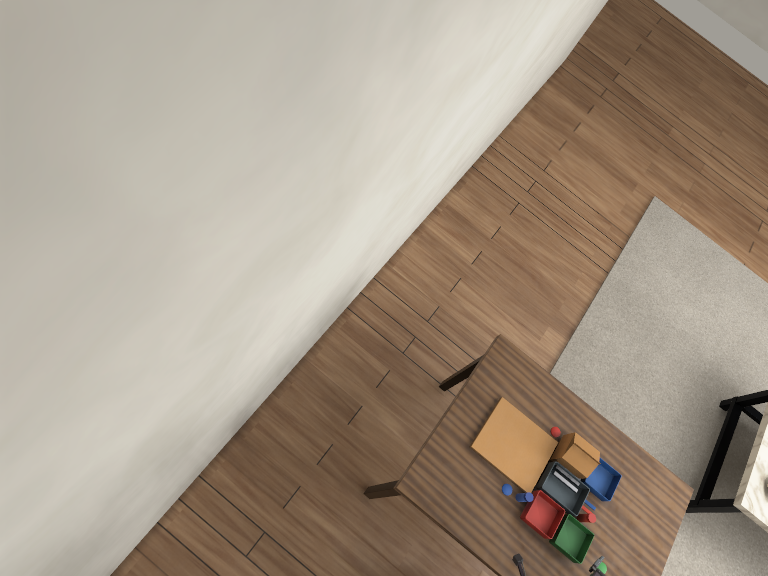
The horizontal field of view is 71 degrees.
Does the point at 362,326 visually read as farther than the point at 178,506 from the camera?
Yes

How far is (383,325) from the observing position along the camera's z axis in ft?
10.275

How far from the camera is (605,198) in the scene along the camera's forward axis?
396.0 centimetres

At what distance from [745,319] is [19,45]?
4.498m

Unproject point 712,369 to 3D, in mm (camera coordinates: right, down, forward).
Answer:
(2193, 544, 3577)

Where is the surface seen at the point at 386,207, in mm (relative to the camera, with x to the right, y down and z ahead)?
(9, -274, 1822)

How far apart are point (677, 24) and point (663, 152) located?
65.13 inches

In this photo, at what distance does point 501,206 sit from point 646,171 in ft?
4.515

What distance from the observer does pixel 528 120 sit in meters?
4.071

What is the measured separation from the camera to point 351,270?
2175 millimetres

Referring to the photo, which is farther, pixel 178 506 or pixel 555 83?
pixel 555 83

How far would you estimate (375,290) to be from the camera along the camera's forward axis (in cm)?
320.5

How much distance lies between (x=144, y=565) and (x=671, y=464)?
2930 mm

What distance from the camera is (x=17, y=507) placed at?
807 mm

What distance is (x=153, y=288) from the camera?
680mm

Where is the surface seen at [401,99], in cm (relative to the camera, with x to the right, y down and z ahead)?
(3.4, -37.0, 105.3)

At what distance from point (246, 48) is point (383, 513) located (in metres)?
2.632

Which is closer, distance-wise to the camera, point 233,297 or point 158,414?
point 233,297

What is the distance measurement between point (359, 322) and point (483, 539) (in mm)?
1401

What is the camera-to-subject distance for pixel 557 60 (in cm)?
377.7

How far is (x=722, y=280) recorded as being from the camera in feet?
12.820

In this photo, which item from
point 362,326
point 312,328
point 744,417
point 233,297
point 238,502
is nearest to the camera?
point 233,297

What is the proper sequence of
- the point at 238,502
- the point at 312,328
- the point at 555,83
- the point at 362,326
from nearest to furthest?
the point at 312,328, the point at 238,502, the point at 362,326, the point at 555,83
